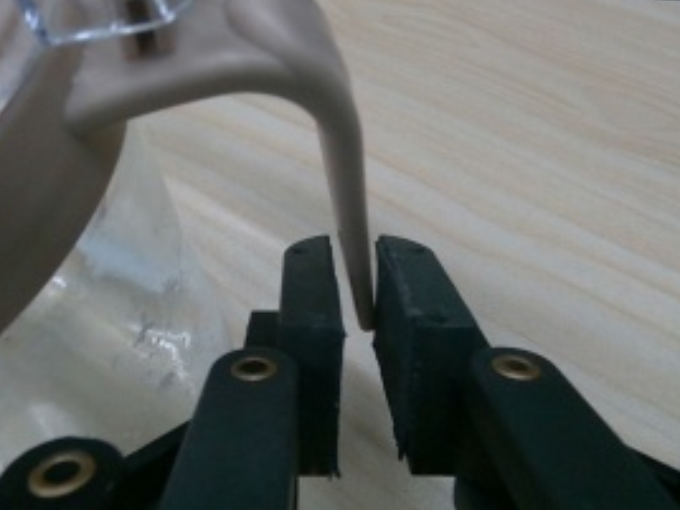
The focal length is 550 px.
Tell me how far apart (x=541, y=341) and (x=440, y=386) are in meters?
0.065

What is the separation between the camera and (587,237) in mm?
147

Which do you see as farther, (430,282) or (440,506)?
(440,506)

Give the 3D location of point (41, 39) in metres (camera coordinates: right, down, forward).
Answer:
(-0.032, -0.023, 0.057)

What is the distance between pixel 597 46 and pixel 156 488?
0.196 m

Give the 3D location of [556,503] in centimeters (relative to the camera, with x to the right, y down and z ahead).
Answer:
(1.9, 2.2, 5.0)

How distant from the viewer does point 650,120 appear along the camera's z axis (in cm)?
17.1

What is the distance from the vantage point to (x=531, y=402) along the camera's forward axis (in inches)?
2.49

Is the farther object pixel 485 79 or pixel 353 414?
pixel 485 79

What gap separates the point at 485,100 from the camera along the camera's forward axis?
0.585ft

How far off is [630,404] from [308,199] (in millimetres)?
93

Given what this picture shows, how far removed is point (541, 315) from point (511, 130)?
0.064 m

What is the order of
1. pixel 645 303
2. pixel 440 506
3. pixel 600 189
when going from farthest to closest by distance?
pixel 600 189 → pixel 645 303 → pixel 440 506

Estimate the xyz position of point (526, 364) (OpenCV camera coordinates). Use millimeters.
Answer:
(23, 14, 70)

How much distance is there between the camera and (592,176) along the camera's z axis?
15.9cm

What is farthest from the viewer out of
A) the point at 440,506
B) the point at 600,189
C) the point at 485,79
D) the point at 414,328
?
the point at 485,79

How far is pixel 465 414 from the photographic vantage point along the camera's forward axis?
7.3cm

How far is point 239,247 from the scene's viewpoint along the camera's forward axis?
5.85 inches

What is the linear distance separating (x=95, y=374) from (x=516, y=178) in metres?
0.120

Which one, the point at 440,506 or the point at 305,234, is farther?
the point at 305,234

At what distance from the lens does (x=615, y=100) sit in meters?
0.176

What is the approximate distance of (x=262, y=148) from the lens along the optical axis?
17.0cm

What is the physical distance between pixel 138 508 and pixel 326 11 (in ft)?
0.640
